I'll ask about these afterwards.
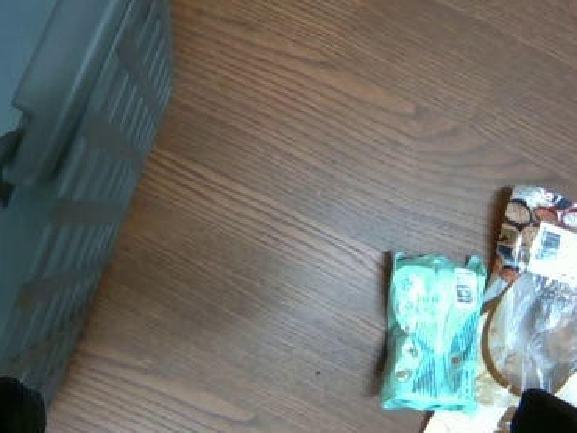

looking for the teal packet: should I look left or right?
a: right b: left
a
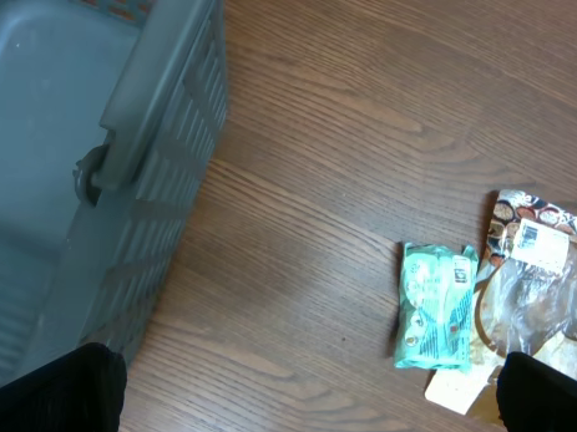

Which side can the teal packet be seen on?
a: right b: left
a
